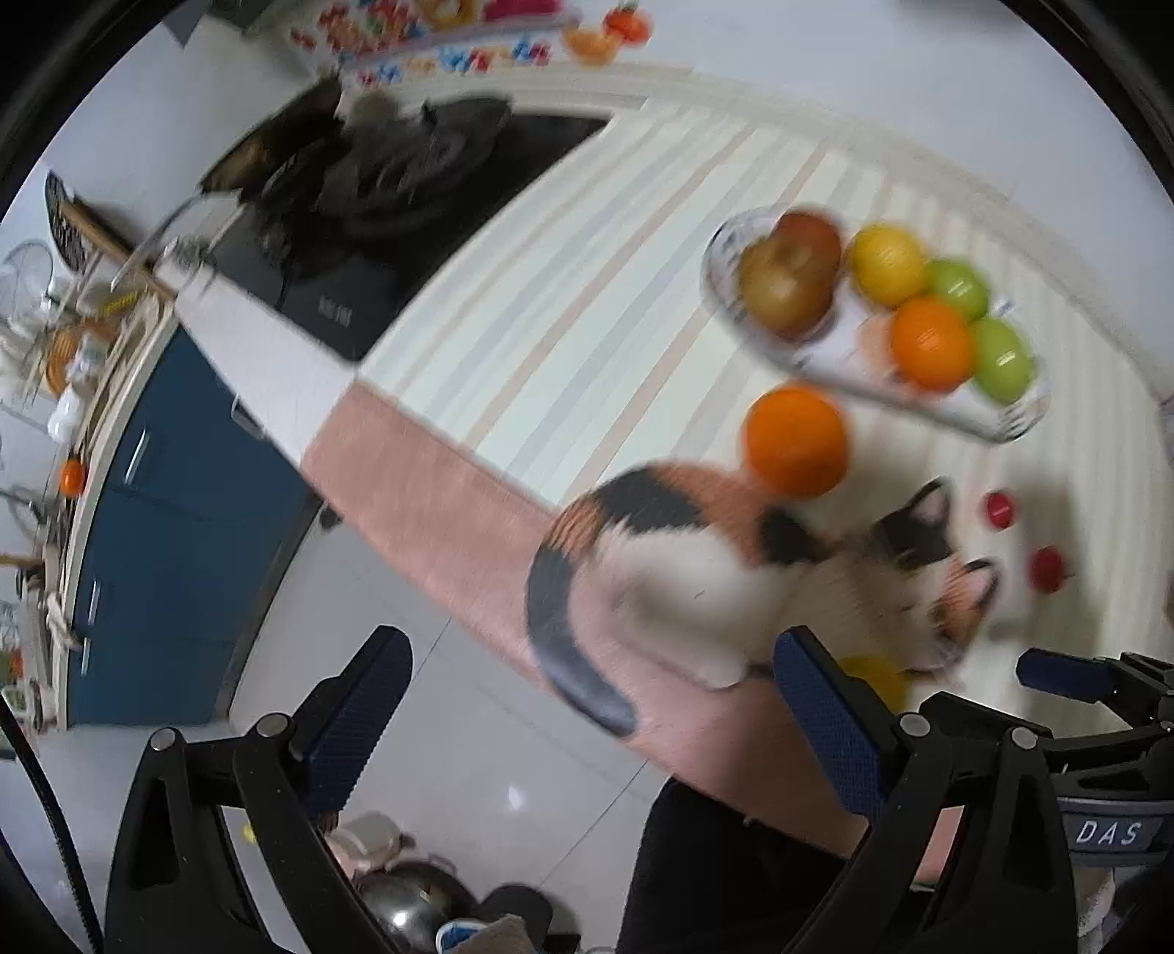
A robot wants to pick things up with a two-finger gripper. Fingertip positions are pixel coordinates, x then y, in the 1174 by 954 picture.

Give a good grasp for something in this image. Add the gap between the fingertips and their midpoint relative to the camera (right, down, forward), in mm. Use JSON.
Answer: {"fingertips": [[730, 411], [851, 495]], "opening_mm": 84, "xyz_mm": [112, -26, 232]}

